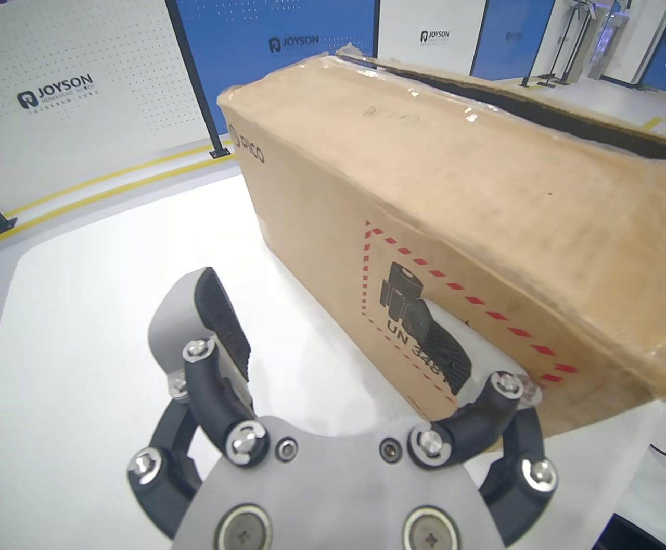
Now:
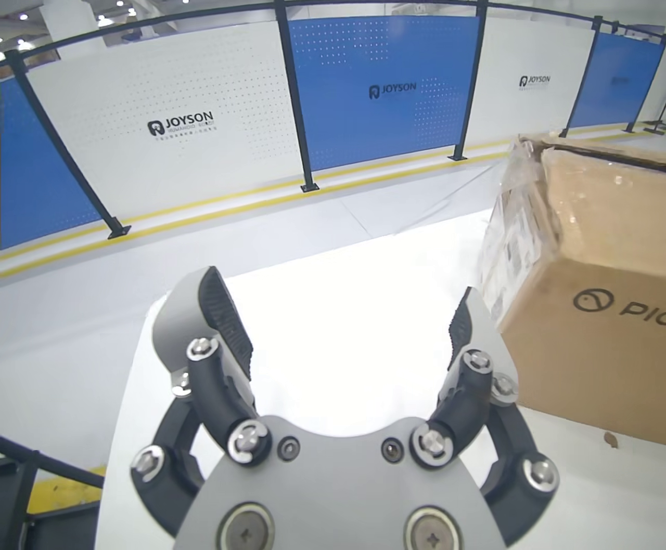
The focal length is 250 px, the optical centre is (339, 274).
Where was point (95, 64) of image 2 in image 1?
out of view
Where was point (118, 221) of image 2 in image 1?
[2, 215]
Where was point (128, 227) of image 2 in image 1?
[14, 219]
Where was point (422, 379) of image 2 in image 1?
[261, 266]
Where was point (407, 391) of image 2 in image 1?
[248, 275]
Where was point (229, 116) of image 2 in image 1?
[112, 77]
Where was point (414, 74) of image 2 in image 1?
[315, 27]
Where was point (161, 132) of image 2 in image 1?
[34, 104]
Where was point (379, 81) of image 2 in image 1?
[279, 34]
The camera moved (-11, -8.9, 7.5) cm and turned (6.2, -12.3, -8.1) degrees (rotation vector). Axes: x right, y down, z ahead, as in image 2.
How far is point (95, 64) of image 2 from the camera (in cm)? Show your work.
In image 1: out of view, so can't triangulate
Depth ≈ 122.0 cm
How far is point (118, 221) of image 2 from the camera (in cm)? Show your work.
In image 1: (2, 215)
Lens distortion: too large to triangulate
Depth ≈ 176.1 cm
